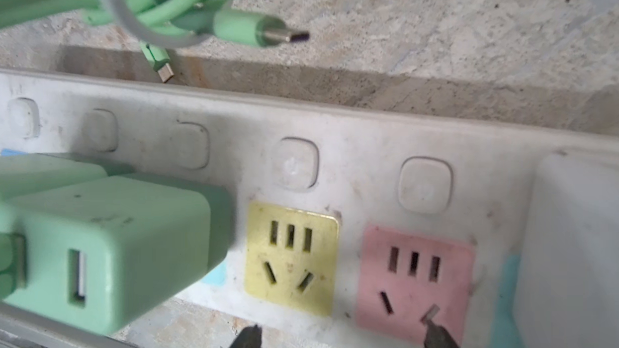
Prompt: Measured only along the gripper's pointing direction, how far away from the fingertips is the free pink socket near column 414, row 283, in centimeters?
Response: 1.5 cm

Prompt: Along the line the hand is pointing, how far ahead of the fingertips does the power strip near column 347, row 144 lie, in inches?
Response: 1.3 in

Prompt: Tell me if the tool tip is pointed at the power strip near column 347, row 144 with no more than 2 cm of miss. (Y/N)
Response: N

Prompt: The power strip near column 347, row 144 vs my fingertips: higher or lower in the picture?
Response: Higher

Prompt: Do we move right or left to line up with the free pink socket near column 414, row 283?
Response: Right

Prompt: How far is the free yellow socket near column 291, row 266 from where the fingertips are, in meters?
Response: 0.031 m

